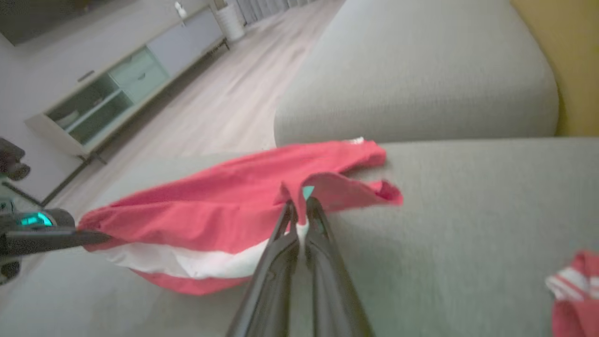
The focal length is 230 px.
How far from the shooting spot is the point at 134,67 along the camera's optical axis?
6.192 ft

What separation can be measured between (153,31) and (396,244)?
3.192m

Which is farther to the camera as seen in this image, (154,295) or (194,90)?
(194,90)

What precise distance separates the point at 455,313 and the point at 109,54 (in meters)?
2.960

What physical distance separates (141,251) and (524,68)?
0.612m

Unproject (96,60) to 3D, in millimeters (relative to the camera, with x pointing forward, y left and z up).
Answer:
(1959, 1805, 1132)

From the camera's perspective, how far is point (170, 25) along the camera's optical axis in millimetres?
2120

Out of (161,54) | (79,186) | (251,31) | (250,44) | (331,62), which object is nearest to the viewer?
(331,62)

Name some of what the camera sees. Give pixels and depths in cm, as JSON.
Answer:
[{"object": "low cabinet", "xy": [126, 79], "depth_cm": 185.1}, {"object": "garment", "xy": [210, 206], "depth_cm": 21.2}]

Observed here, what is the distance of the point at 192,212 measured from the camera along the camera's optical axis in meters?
0.215

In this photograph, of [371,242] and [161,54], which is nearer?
[371,242]

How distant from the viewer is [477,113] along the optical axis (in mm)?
381

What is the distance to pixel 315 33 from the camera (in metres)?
2.021

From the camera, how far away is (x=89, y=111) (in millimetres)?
1710

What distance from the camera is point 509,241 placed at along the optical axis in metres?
0.184

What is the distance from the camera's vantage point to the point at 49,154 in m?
1.727

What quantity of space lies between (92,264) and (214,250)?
12.67 inches

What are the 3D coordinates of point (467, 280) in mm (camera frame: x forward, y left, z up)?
(176, -131, -73)
